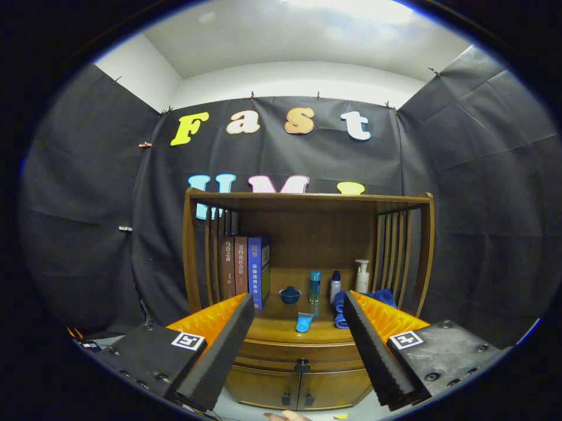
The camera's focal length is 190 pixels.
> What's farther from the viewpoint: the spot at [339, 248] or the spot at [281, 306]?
The spot at [339, 248].
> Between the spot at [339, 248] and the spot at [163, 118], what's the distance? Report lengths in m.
2.060 m.
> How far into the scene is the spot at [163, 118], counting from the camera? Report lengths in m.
1.466 m.
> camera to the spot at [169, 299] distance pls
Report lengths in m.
1.104 m.
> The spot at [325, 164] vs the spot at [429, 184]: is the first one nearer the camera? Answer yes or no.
No.
